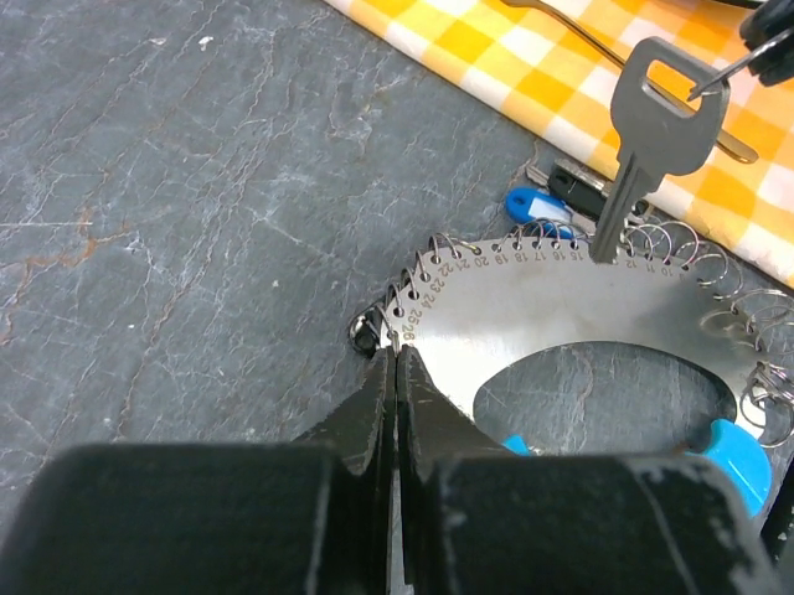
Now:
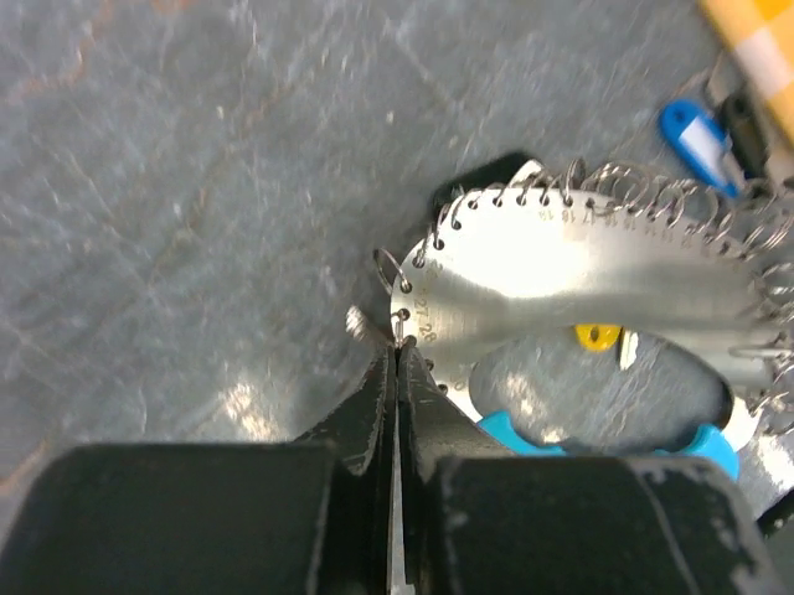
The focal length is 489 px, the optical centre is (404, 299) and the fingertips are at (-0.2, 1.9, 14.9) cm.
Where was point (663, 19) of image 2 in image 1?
[478, 136]
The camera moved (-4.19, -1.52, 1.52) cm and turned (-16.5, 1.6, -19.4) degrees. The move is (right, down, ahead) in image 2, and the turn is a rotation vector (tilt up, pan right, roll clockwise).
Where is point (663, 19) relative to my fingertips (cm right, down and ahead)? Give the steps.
Same point in image 1: (478, 136)
Lens distortion: small
Corrected for the turn = (478, 136) rotated by (16.5, -1.6, 19.4) degrees = (557, 1)
Shift in x = 557 − 663 = -106 px
Pixels from centre = 557 − 404 = 153 px
Depth = (focal length × move right − pixels from centre × move ahead) / shift = (489 × (-4.19) − 153 × 1.52) / (-106) = (-2048.91 − 232.56) / (-106) = -2281.47 / (-106) = 21.5 cm
Right of the camera ≈ 11.6 cm
Down from the camera ≈ -12.5 cm
Offset = (right, down, depth) − fingertips = (11.6, -12.5, 21.5) − (-0.2, 1.9, 14.9) = (11.8, -14.4, 6.6) cm
Is that point where the fingertips would close? no
